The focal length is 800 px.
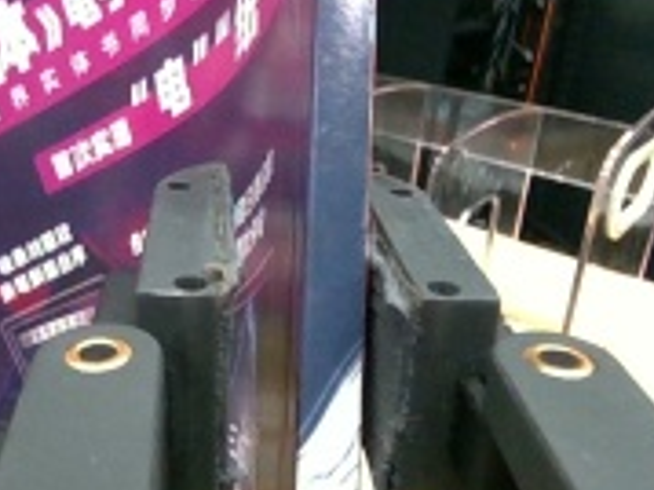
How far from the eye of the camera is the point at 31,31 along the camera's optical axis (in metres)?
0.168

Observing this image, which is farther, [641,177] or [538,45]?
[538,45]

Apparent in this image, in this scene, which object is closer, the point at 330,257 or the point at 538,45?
the point at 330,257

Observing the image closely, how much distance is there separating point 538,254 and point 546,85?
1.575 m

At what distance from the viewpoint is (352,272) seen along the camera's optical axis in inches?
3.24

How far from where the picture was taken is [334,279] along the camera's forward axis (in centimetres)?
8.2

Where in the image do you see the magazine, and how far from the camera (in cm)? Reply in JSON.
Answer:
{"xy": [71, 45], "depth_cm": 17.0}

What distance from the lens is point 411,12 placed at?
5.403ft

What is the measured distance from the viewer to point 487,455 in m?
0.076

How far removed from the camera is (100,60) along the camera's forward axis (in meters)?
0.171

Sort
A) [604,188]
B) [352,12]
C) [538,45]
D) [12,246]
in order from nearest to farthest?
[352,12] < [12,246] < [604,188] < [538,45]

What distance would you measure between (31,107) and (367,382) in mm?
123

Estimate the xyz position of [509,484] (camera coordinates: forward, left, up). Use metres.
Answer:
(0.074, -0.016, -0.021)

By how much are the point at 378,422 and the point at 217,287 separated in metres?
0.023

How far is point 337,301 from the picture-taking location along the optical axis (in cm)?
8.2

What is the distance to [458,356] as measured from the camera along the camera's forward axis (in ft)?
0.258

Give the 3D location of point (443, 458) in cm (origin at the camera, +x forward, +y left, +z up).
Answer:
(8.2, -1.1, -2.1)

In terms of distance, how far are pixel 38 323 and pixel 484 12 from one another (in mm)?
2018
